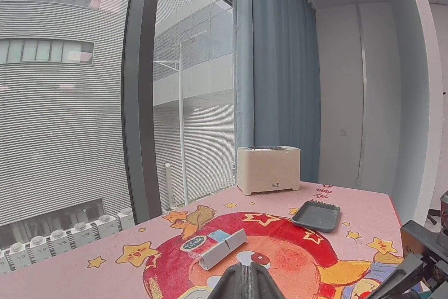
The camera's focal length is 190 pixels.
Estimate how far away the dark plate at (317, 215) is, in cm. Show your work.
Physical span: about 11.0 cm
Edge pixels: (297, 211), (337, 220)
Span in pixels = sqrt((337 - 297)^2 + (220 - 211)^2) = 41 px
Distance = focal length * physical span / span in pixels = 190 * 11.0 / 41 = 51.0 cm
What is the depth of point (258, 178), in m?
0.661
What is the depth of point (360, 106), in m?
2.224
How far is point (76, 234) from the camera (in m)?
0.610
